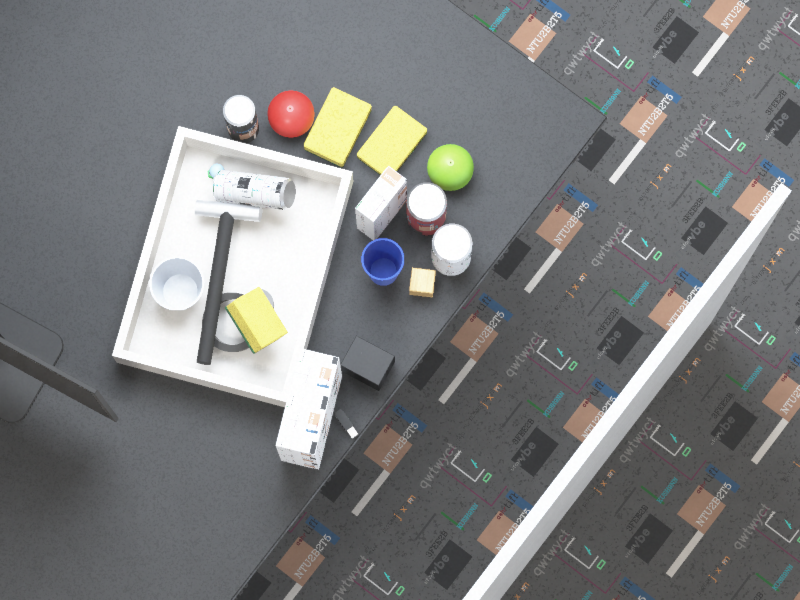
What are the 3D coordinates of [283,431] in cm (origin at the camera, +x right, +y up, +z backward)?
(-18.5, -20.9, -459.1)

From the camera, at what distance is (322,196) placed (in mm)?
4859

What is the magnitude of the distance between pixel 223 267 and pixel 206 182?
0.171 m

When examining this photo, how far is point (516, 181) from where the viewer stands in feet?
15.960

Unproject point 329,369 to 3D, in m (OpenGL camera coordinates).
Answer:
(-0.112, -0.111, -4.608)

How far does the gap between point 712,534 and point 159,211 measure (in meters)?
1.505

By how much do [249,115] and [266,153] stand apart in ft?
0.268

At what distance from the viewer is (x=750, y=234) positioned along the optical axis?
14.890 feet

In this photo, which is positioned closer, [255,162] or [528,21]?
[255,162]

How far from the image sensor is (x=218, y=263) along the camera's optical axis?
4776mm

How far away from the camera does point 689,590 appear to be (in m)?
5.690

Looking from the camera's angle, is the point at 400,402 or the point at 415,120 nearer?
the point at 415,120

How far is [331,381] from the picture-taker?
460.5cm

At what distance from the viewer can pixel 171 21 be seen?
4916 millimetres

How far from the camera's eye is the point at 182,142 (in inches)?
189.06

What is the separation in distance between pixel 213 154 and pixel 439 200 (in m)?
0.412
